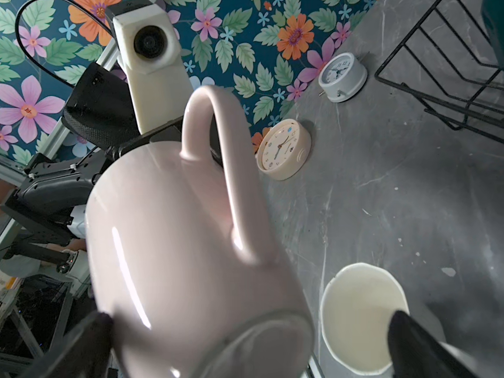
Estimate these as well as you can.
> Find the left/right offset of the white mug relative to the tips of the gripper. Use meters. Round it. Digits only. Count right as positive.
0.12
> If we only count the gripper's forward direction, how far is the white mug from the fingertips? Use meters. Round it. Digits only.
0.13
